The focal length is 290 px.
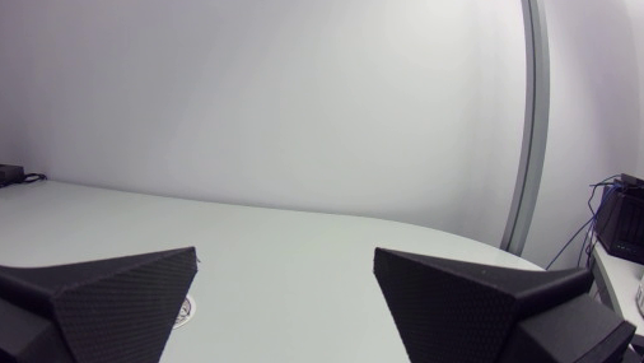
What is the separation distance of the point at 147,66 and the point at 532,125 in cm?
103.9

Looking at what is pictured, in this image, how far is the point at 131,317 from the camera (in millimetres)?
59

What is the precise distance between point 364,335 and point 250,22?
74.7 cm

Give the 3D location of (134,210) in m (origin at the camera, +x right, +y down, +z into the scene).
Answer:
(-0.469, 0.075, 0.617)

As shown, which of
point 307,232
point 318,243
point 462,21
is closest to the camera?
point 318,243

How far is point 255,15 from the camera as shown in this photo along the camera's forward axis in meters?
0.669

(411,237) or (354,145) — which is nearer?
(411,237)

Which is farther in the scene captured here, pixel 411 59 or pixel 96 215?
pixel 411 59

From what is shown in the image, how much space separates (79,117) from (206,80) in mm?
487

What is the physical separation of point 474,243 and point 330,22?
677mm

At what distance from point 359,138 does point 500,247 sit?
0.487 metres

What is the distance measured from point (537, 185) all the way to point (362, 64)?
1.800 ft

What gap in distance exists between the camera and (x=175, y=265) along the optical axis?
8.5 cm

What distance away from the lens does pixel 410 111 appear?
75.7 cm

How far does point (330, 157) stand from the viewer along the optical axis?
771mm

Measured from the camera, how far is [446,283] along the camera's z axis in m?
0.071

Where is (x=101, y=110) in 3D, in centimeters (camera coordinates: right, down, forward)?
(-68.0, -22.6, 69.1)

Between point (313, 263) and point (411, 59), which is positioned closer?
point (313, 263)

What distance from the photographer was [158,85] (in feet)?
2.271

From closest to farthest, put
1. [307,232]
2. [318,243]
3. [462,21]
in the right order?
[318,243] → [307,232] → [462,21]

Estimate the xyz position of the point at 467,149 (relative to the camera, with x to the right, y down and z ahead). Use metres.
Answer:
(0.442, -0.094, 0.794)

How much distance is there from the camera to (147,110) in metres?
0.706

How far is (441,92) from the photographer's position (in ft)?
2.463
